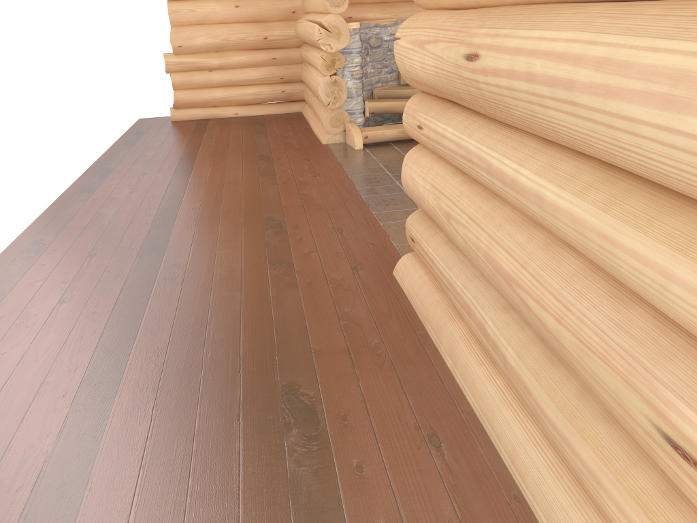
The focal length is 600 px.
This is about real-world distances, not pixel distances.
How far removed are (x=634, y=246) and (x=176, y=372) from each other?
2.29 metres

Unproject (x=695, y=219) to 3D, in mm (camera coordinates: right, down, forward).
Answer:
(805, -97, 1398)

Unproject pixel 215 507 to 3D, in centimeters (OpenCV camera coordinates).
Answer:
(-48, 90, 220)

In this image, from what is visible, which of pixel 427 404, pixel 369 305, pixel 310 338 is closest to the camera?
pixel 427 404

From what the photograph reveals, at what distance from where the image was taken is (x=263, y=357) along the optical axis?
10.3 ft

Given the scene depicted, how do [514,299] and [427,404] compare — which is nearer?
[514,299]

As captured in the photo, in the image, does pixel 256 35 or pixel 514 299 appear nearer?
pixel 514 299

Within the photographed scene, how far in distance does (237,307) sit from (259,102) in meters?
7.85

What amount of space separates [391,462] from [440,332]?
0.93 m

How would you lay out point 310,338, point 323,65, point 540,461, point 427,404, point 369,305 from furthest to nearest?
point 323,65 > point 369,305 > point 310,338 > point 427,404 > point 540,461

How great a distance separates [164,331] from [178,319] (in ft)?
0.50

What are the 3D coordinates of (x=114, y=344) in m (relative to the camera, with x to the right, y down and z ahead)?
(-1.30, 0.46, 3.35)

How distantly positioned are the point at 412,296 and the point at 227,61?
26.7 ft

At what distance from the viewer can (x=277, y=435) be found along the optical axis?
2.56m

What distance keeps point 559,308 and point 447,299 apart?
4.65ft

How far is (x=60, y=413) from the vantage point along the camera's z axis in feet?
9.14

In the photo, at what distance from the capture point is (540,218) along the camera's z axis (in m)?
2.03

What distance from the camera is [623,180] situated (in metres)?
1.68

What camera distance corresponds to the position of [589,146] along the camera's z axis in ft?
5.54

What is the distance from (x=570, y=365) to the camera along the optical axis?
1.90 meters

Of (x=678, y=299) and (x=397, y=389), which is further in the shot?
(x=397, y=389)

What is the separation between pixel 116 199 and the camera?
6.14 meters

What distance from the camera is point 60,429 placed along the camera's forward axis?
8.77 ft
